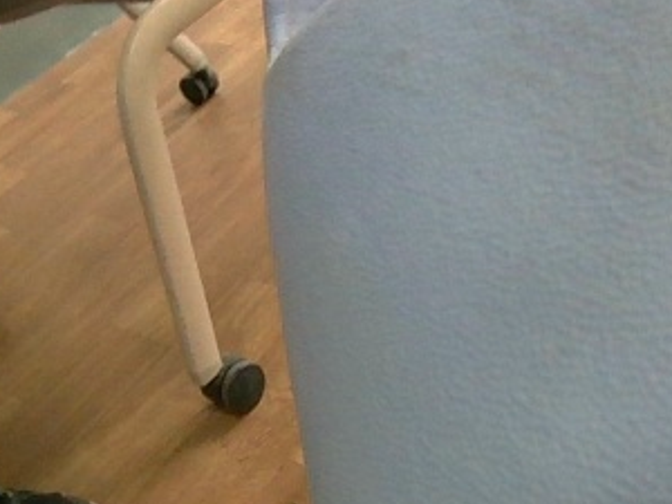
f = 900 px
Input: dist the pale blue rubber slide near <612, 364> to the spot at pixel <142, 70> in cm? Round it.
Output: 70
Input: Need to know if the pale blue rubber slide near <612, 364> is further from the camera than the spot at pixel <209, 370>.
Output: no
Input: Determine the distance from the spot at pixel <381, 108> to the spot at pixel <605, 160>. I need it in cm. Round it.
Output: 2
